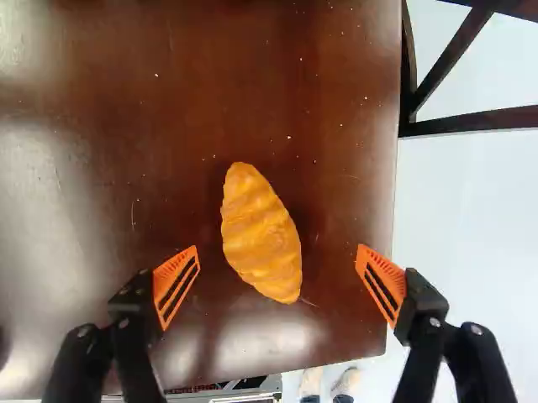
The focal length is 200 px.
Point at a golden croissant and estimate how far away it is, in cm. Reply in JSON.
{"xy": [261, 237], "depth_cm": 16.0}
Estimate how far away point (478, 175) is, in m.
0.993
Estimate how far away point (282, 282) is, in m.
0.179
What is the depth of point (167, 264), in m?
0.147
